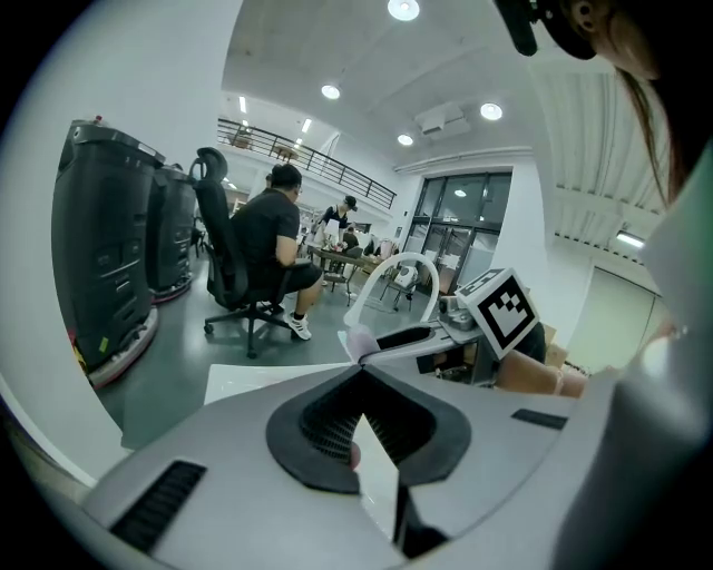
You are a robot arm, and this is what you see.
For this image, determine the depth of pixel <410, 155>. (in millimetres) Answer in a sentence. Pixel <410, 155> lies at roughly 5463 mm from the camera.
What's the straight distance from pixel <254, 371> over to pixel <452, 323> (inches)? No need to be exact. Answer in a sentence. The real-world distance between pixel <254, 371> and pixel <452, 323> is approximately 15 in.
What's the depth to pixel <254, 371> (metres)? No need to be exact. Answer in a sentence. Pixel <254, 371> lies at roughly 0.31 m from the camera.
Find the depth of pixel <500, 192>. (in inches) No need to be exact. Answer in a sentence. The camera sees pixel <500, 192> at a depth of 147 in.
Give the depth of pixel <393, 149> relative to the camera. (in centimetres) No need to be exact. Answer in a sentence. Pixel <393, 149> sits 531 cm from the camera.
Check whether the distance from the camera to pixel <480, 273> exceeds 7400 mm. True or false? false
